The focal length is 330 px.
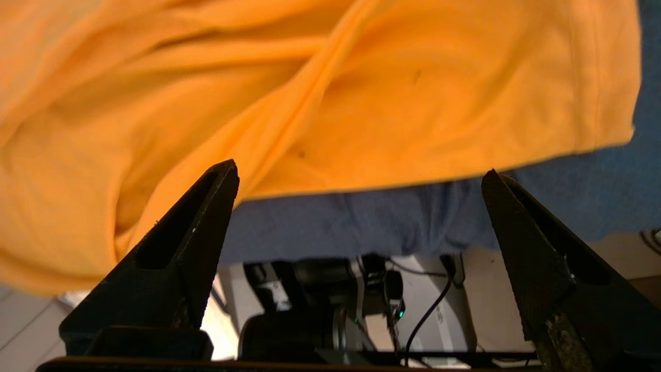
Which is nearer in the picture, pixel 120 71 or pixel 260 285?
pixel 120 71

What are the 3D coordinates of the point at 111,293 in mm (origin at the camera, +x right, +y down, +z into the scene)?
(-46, 22, 69)

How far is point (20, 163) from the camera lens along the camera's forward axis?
0.234 meters

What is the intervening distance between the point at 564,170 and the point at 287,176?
169 millimetres

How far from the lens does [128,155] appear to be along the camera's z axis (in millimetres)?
223

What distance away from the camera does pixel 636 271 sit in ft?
3.024

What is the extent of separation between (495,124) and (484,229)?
0.288 ft

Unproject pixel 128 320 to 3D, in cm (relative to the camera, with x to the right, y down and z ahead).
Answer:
(-3.9, 2.6, 6.4)

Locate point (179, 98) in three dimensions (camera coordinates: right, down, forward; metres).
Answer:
(-0.091, -0.052, 0.200)

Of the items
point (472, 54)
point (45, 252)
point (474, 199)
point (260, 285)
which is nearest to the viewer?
point (472, 54)

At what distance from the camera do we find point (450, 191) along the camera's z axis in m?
0.222

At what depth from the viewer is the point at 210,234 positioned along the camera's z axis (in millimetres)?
96

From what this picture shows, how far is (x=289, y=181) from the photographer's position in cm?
22.3

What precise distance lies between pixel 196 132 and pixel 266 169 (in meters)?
0.052

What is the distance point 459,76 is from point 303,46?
3.22 inches

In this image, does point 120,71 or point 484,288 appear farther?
point 484,288

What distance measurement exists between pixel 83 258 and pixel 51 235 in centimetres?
3.1

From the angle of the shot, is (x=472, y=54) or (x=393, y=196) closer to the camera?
(x=472, y=54)

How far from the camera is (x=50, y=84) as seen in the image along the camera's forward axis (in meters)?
0.200

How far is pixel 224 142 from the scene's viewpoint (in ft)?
0.685

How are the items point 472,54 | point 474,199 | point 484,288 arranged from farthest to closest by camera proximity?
point 484,288
point 474,199
point 472,54

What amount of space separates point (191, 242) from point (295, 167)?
0.451 ft

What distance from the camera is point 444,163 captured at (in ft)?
0.646
